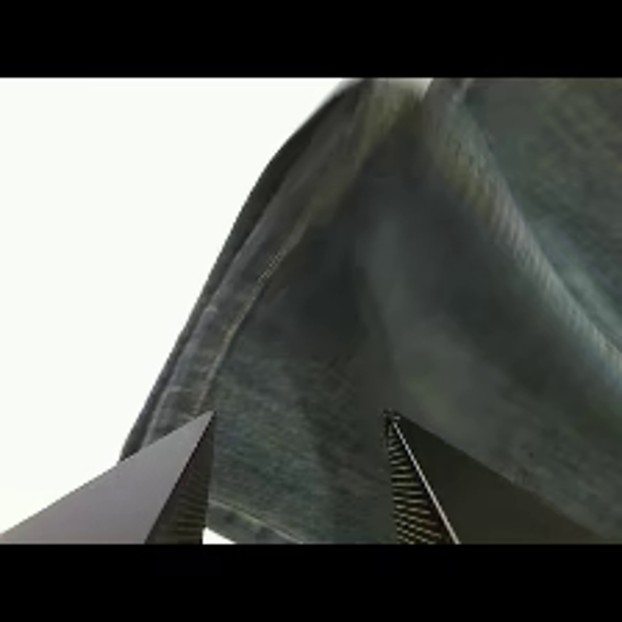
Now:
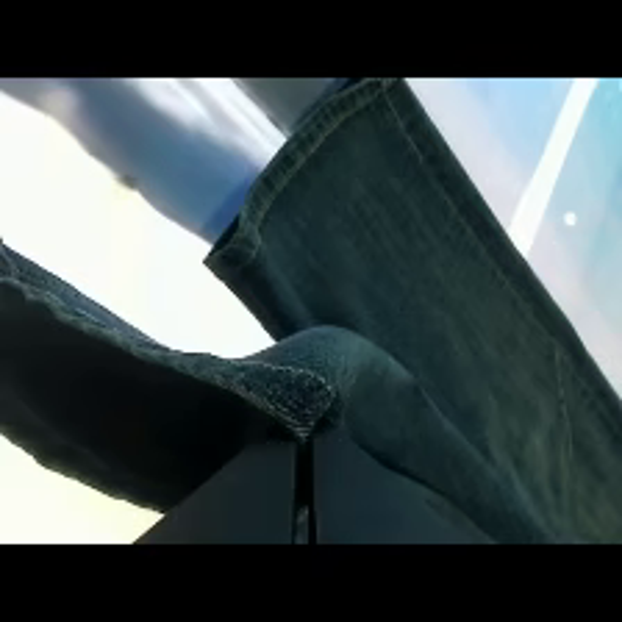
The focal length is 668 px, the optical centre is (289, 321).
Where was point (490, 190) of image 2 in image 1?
out of view
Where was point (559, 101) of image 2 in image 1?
out of view
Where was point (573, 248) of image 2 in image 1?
out of view
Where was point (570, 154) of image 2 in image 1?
out of view
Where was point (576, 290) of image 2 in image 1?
out of view
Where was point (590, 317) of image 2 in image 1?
out of view
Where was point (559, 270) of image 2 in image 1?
out of view
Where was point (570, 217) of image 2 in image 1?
out of view
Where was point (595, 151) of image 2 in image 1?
out of view
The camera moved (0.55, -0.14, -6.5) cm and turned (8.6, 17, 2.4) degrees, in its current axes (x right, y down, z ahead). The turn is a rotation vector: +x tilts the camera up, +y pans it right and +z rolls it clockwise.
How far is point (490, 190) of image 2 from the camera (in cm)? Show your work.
Same point in image 1: out of view, so can't triangulate
Estimated depth ≈ 57.3 cm
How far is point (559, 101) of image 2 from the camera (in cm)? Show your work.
Same point in image 1: out of view, so can't triangulate
Estimated depth ≈ 64.1 cm
